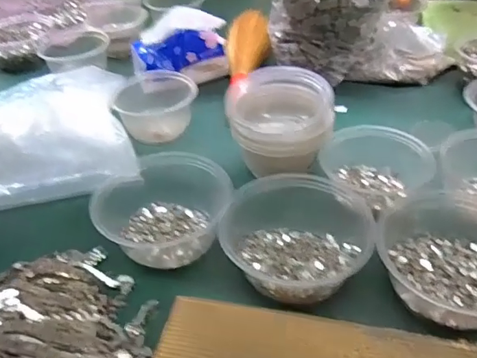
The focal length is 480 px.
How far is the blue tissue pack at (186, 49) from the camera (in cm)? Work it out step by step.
Opposite edges: (131, 45), (225, 45)
Physical size ≈ 14.8 cm
Size in pixels = 225 − 131 = 94 px
Distance = focal length × physical size / size in pixels = 480 × 14.8 / 94 = 75.6 cm
